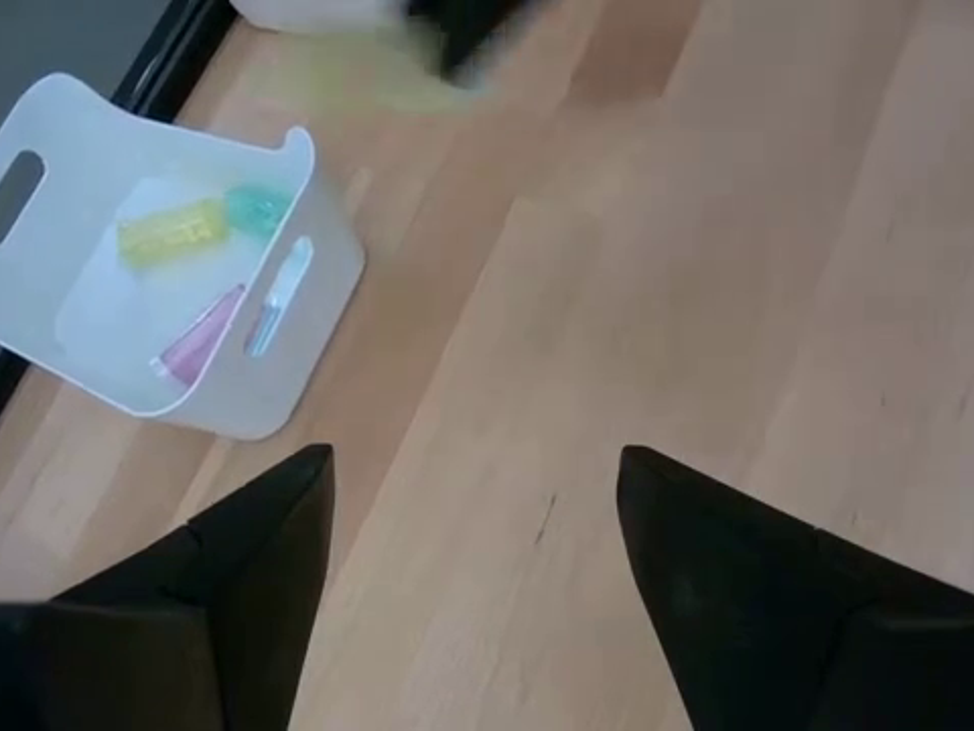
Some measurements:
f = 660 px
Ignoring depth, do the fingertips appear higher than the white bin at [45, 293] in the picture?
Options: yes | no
no

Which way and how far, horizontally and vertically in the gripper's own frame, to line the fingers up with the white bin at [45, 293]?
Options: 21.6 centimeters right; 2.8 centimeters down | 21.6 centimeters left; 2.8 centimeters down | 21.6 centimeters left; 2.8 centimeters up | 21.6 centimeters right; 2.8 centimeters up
21.6 centimeters left; 2.8 centimeters down

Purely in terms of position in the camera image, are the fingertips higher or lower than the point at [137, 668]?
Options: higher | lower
higher

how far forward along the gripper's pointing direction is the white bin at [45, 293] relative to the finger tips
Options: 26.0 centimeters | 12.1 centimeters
26.0 centimeters

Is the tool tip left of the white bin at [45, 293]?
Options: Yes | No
No

